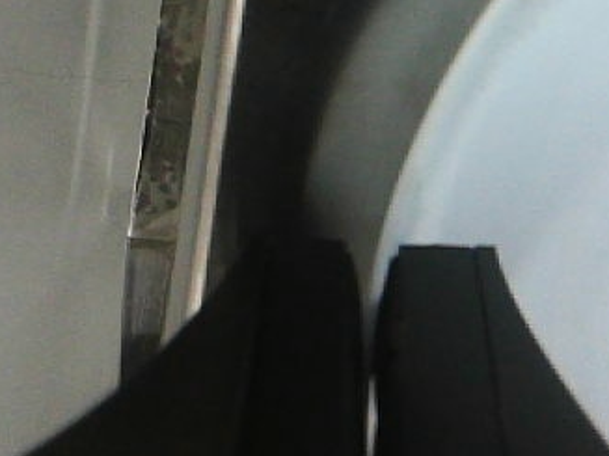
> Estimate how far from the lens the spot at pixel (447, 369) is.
3.6 in
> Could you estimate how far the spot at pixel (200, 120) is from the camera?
5.0 in
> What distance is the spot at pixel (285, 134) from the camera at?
5.0 in
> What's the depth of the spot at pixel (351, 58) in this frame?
5.0 in
